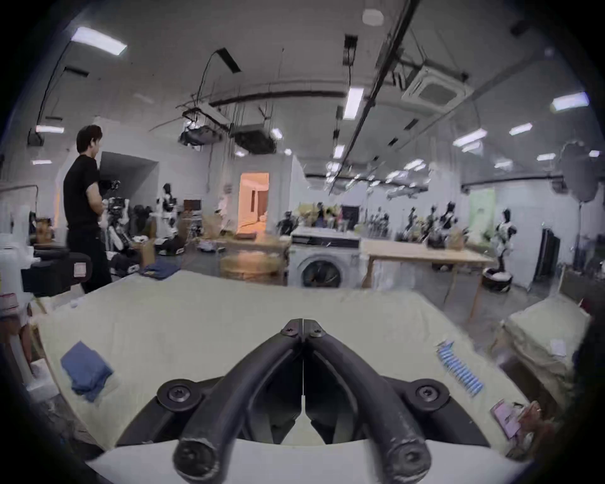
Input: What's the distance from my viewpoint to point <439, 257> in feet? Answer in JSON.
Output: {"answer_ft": 4.5}
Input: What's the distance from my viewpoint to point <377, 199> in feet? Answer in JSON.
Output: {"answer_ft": 24.3}
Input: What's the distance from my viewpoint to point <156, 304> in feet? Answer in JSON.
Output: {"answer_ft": 2.1}
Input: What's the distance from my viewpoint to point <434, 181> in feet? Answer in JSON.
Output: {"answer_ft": 16.6}
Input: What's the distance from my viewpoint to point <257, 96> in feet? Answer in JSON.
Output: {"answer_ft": 10.2}
